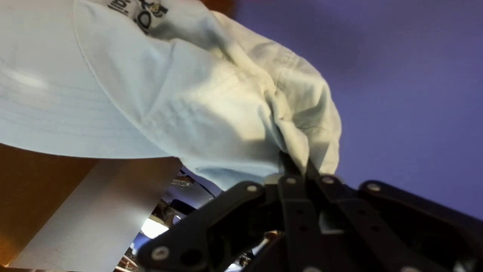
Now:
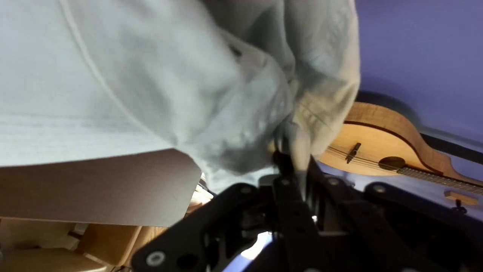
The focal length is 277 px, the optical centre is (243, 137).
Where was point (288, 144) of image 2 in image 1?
moved
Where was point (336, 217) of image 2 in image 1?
on the gripper
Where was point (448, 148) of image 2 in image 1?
hidden
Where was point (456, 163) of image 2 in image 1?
hidden
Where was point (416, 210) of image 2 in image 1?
on the gripper
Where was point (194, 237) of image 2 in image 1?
on the gripper
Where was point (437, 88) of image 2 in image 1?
hidden
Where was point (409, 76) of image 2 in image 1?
hidden
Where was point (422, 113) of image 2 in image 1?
hidden
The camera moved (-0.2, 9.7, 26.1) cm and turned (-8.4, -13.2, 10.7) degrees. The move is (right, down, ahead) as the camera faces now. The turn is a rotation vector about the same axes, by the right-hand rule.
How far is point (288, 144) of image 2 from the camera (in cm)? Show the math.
Same point in image 1: it moved, so can't triangulate
Depth by eye ≈ 14.6 cm
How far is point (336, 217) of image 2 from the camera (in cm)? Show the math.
Same point in image 1: it moves with the camera, so can't triangulate
Depth by eye ≈ 10.7 cm
